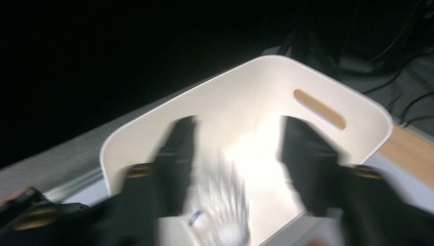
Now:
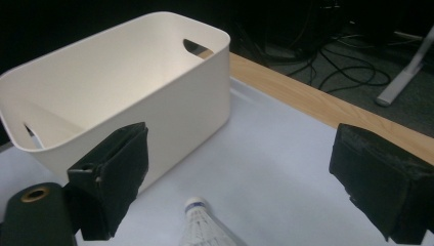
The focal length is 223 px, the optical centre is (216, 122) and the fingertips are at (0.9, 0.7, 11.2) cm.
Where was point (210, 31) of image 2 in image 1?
[346, 95]
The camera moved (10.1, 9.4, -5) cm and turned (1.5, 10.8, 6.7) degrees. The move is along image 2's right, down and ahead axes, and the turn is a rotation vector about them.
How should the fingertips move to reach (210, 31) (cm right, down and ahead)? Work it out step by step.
Match in image 1: (346, 95)
Lens distortion: small
With the camera's turn undone = (346, 95) rotated by (-1.5, -10.8, -6.7) degrees = (291, 92)
Parallax in x = 291 - 210 = 81 px
Pixels from centre = 291 - 216 = 75 px
Depth = (focal length * move right - pixels from centre * move ahead) / parallax = (223 * 10.1 - 75 * (-5)) / 81 = (2252.3 - (-375)) / 81 = 2627.3 / 81 = 32.4 cm
Right of the camera = (x - centre x) * depth / focal length = (210 - 216) * 32.4 / 223 = -0.9 cm
Down from the camera = (y - centre y) * depth / focal length = (31 - 122) * 32.4 / 223 = -13.2 cm
From the fingertips = (right, down, depth) - fingertips = (-0.9, -13.2, 32.4) - (0.9, 0.7, 11.2) = (-1.8, -13.9, 21.2) cm
Between the fingers? no
